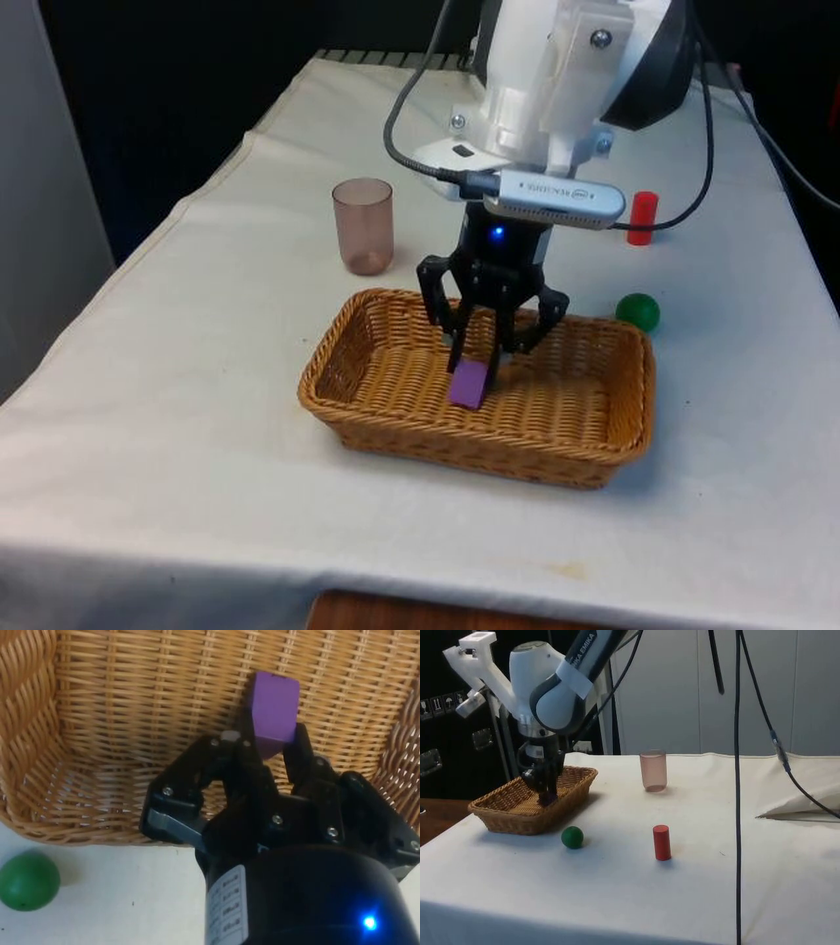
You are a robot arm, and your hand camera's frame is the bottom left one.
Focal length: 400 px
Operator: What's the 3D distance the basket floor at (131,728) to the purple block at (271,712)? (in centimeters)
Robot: ~8.9 cm.
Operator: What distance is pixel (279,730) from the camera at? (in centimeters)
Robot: ~23.1 cm.
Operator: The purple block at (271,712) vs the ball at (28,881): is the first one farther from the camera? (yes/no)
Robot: No.
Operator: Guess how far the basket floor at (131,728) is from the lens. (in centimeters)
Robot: ~25.5 cm.
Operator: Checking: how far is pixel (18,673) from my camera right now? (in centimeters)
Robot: ~19.2 cm.
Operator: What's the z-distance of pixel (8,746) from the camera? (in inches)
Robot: ~8.1 in.
